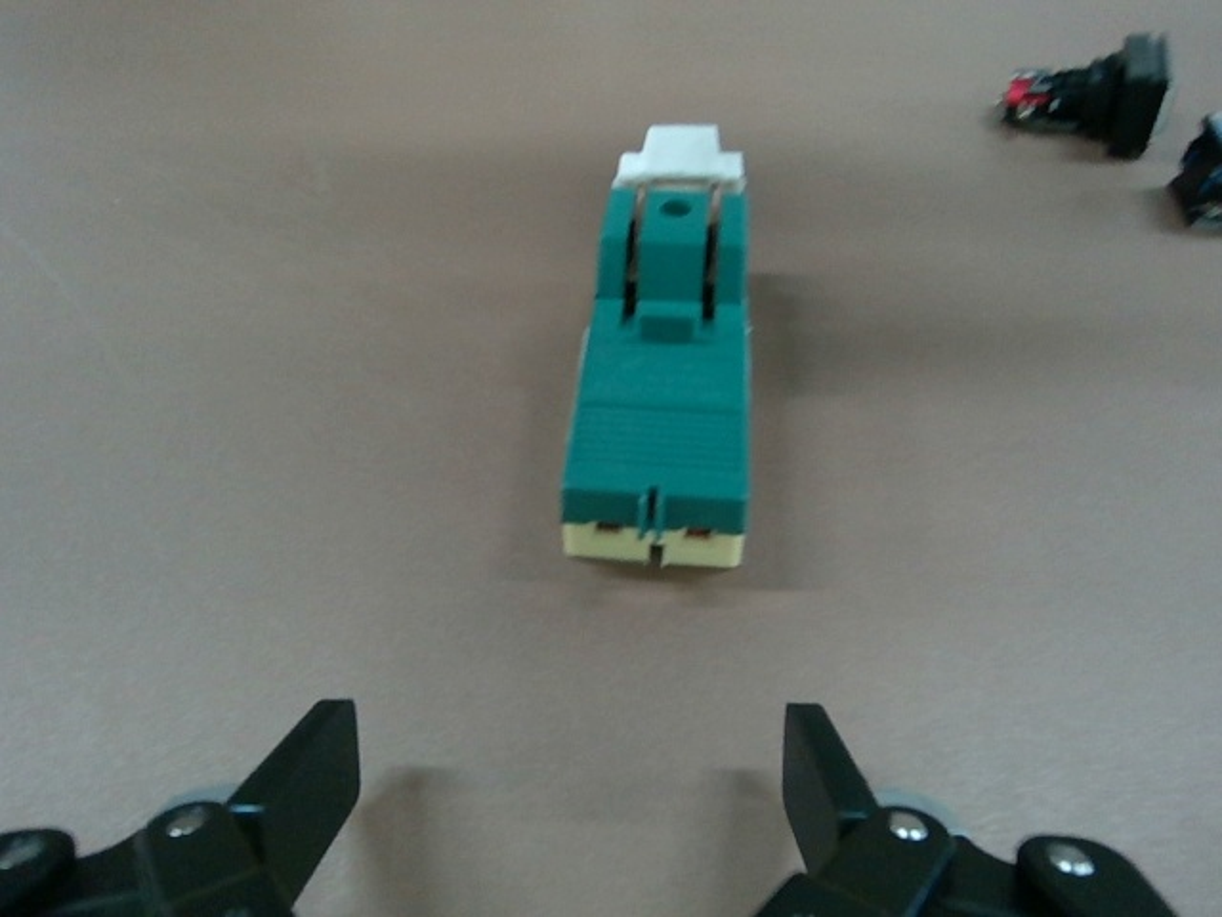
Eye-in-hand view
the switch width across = 4.4 centimetres
